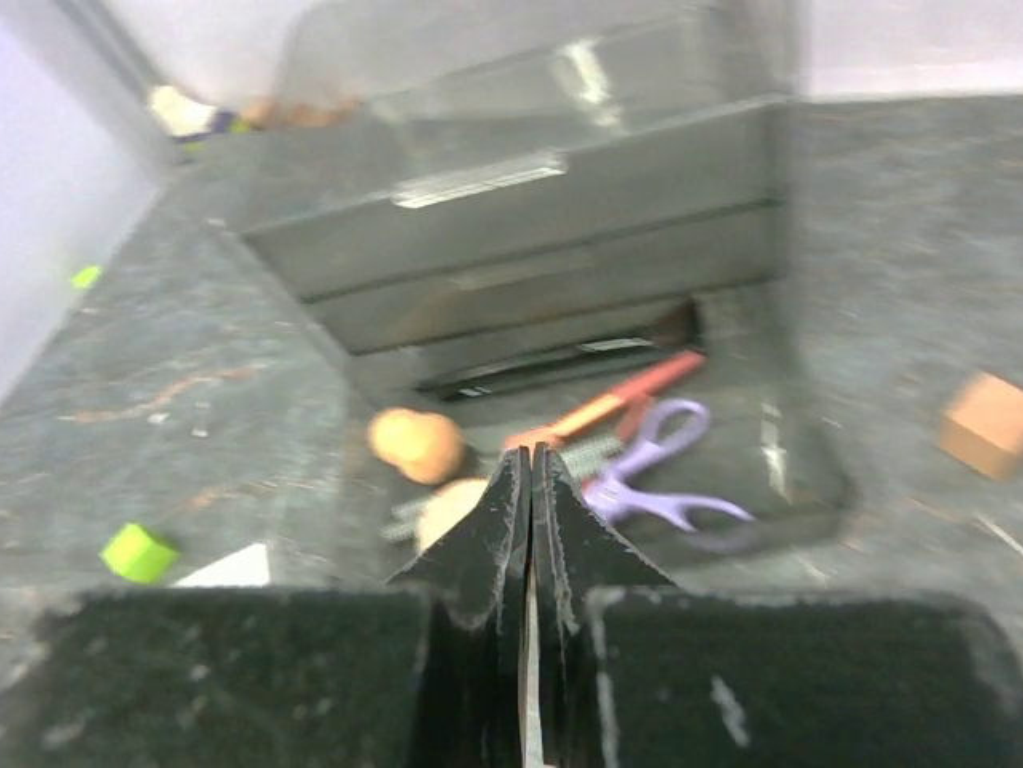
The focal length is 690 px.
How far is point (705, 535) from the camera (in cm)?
32.2
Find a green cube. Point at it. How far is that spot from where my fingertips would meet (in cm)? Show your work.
Where the fingertips would meet: at (532, 464), depth ≈ 15.0 cm
Green cube: at (136, 556), depth ≈ 40.5 cm
Forward = object depth - fingertip depth = 40.5 - 15.0 = 25.5 cm
Right of the fingertips ≈ -23.7 cm
Down from the fingertips ≈ 8.3 cm
Total distance = sqrt(forward^2 + right^2 + down^2) = sqrt(25.5^2 + (-23.7)^2 + 8.3^2) = 35.8 cm
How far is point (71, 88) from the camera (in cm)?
66.2
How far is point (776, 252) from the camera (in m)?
0.322
